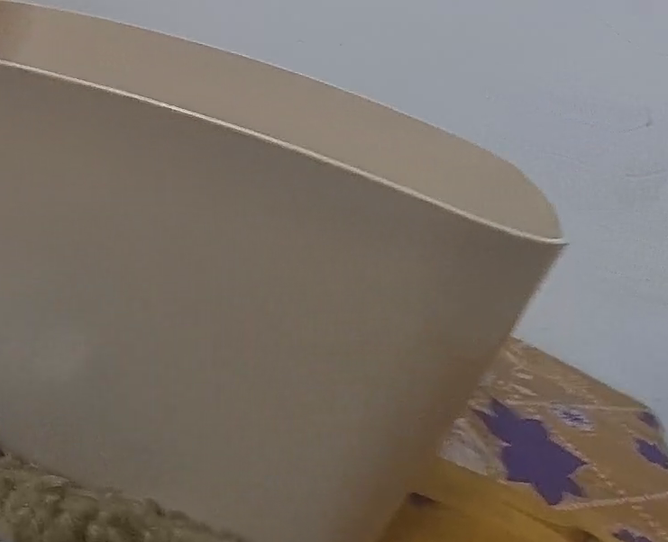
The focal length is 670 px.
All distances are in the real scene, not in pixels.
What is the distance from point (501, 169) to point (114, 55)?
0.20 m

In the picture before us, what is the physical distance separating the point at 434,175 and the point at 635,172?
0.608 ft

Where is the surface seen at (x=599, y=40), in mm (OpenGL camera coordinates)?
(172, 158, -402)

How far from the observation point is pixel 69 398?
159mm

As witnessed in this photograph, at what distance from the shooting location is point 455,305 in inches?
5.43

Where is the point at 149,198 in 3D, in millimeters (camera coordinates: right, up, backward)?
(-37, 16, -133)

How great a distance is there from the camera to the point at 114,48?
1.081 ft

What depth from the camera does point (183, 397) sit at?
0.499 ft

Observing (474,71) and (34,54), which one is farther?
(474,71)

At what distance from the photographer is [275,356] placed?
0.473 ft

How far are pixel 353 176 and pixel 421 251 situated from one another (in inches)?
0.78

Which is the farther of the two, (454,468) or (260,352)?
(454,468)

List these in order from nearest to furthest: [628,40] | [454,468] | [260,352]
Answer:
[260,352] < [454,468] < [628,40]

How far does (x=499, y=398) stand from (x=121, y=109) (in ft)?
0.93

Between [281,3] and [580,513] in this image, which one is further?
[281,3]

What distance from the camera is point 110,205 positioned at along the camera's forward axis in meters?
0.14

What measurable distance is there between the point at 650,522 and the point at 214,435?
0.820 ft

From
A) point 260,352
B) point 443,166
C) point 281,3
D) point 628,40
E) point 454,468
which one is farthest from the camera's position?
point 281,3

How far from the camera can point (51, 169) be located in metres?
0.13

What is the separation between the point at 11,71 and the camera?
12.7 cm

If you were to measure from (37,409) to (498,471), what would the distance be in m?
0.20

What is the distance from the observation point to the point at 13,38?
1.080 feet

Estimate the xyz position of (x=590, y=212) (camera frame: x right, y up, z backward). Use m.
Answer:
(0.171, 0.045, -0.432)
